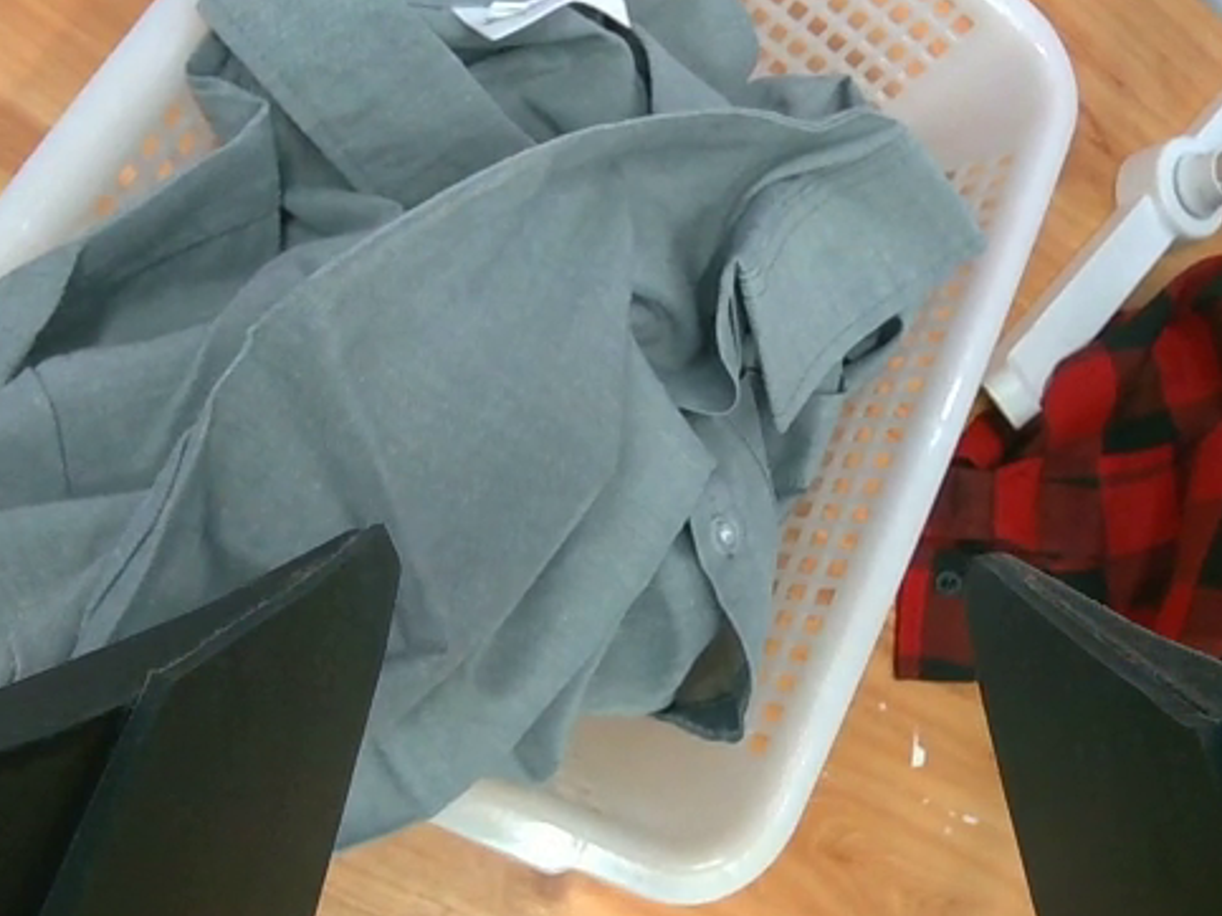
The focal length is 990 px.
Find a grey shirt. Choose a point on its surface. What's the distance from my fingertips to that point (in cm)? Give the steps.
Where the fingertips would meet: at (676, 570), depth ≈ 14.9 cm
Grey shirt: at (540, 299), depth ≈ 24.1 cm
Ahead = object depth - fingertip depth = 24.1 - 14.9 = 9.2 cm
Right of the fingertips ≈ -3.4 cm
Down from the fingertips ≈ -5.4 cm
Straight-line distance = sqrt(ahead^2 + right^2 + down^2) = sqrt(9.2^2 + (-3.4)^2 + (-5.4)^2) = 11.2 cm
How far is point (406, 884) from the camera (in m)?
0.347
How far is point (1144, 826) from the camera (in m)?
0.092
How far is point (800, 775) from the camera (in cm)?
29.5
